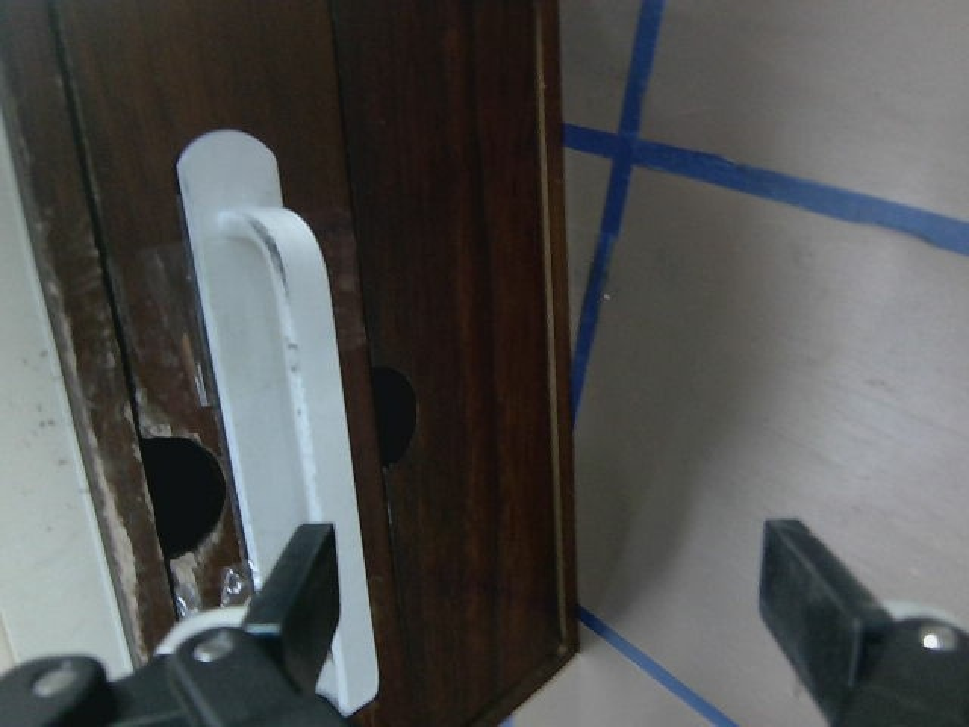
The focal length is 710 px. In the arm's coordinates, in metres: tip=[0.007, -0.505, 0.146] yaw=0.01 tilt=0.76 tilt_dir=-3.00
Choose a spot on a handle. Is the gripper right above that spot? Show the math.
Handle: pixel (280, 411)
Where the gripper would land: (813, 377)
Error right in the picture ≈ -0.096 m
Error up in the picture ≈ 0.008 m, ignoring height (the point only appears below the landing spot because of the viewpoint)
Picture right, in the arm's axes = (cos(yaw), sin(yaw)) = (cos(0.01), sin(0.01)) = (1.000, 0.010)
Picture up, in the arm's axes = (-sin(yaw), cos(yaw)) = (-0.010, 1.000)
Move = error right · picture right + error up · picture up = -0.096 · (1.000, 0.010) + 0.008 · (-0.010, 1.000) = (-0.096, 0.007) m
New position = tip + move = (0.007, -0.505) + (-0.096, 0.007) = (-0.089, -0.498) m
Length of the move = √((-0.096)² + 0.007²) = 0.096 m
Lined up (within 0.02 m)? 0.096 ≥ 0.02, so no
